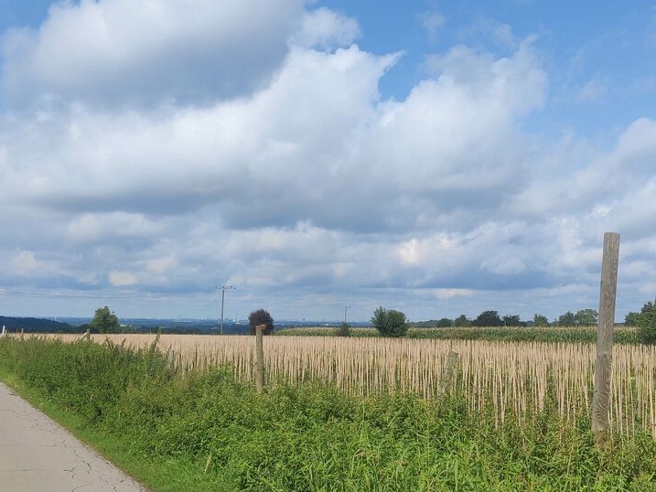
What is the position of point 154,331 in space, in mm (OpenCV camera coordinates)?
(-17286, 8529, 70539)

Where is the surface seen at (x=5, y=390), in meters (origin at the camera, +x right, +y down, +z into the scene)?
(-9.77, 4.41, 21.58)

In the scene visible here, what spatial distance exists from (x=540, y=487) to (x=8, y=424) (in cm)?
1150

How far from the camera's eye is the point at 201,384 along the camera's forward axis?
1407 centimetres

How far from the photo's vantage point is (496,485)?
246 inches

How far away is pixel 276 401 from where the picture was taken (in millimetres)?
11327

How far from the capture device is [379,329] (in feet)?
184

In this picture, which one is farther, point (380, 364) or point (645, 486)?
point (380, 364)

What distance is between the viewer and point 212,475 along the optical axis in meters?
9.09

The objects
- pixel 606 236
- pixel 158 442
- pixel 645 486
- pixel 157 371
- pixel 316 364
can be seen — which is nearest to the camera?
pixel 645 486

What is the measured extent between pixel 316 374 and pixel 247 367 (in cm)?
237

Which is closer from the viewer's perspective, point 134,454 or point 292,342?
point 134,454

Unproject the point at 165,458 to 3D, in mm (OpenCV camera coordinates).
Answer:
(-2439, 3190, 10618)

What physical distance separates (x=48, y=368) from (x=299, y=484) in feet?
49.0

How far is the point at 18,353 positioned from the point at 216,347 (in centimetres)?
824

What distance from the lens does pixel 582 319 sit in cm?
6761

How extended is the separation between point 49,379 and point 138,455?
961 centimetres

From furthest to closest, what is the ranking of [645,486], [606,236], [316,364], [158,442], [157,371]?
[316,364] > [157,371] > [158,442] > [606,236] > [645,486]

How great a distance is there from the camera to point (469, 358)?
1757 cm

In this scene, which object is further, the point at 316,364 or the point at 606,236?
the point at 316,364

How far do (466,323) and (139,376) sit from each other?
62582mm

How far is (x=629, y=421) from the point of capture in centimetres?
1194

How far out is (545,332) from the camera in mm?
51557
